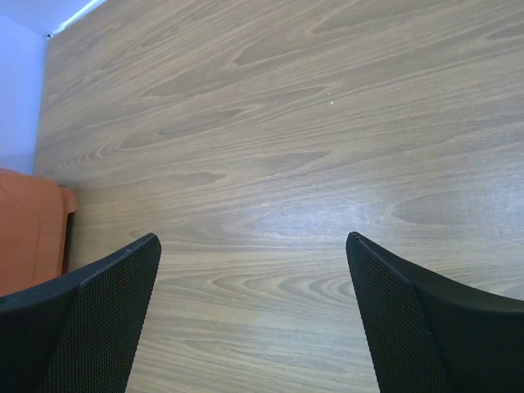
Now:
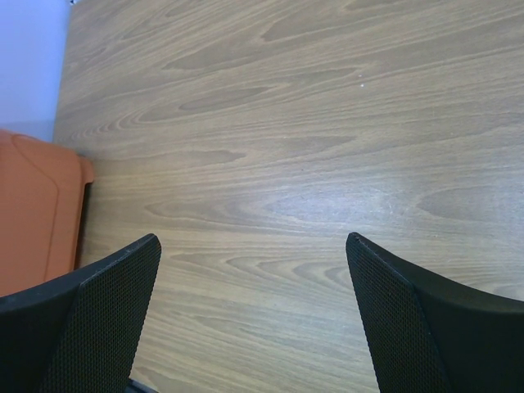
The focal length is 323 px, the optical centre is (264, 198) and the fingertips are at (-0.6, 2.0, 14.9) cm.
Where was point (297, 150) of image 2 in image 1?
[275, 167]
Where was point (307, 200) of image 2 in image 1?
[287, 215]
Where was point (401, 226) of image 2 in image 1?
[378, 235]
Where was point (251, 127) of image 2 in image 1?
[230, 148]
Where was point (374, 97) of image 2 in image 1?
[344, 113]
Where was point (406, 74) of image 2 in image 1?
[371, 90]
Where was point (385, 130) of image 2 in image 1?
[356, 144]
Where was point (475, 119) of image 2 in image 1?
[437, 128]
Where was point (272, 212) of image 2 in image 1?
[255, 230]
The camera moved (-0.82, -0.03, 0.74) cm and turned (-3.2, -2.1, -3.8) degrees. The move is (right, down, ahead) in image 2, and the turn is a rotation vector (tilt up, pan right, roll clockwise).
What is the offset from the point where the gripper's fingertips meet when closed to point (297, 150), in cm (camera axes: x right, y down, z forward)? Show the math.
Same point in image 1: (275, 167)
Lens distortion: small
With the camera's turn undone = (275, 167) rotated by (3.2, 2.1, 3.8) degrees = (290, 150)
Parallax in x = 290 - 297 = -7 px, too small to triangulate
Depth ≈ 35.2 cm
Right of the camera = (x - centre x) × depth / focal length = (297 - 264) × 35.2 / 323 = 3.6 cm
Down from the camera = (y - centre y) × depth / focal length = (150 - 198) × 35.2 / 323 = -5.2 cm
From the fingertips = (right, down, depth) - fingertips = (3.6, -5.2, 35.2) - (-0.6, 2.0, 14.9) = (4.2, -7.2, 20.3) cm
Between the fingers? no
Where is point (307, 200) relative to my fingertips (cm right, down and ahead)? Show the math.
Same point in image 1: (287, 215)
Lens distortion: small
With the camera's turn undone = (287, 215) rotated by (3.2, 2.1, 3.8) degrees = (298, 199)
Parallax in x = 298 - 307 = -9 px, too small to triangulate
Depth ≈ 33.8 cm
Right of the camera = (x - centre x) × depth / focal length = (307 - 264) × 33.8 / 323 = 4.5 cm
Down from the camera = (y - centre y) × depth / focal length = (200 - 198) × 33.8 / 323 = 0.2 cm
From the fingertips = (right, down, depth) - fingertips = (4.5, 0.2, 33.8) - (-0.6, 2.0, 14.9) = (5.1, -1.8, 18.9) cm
Between the fingers? no
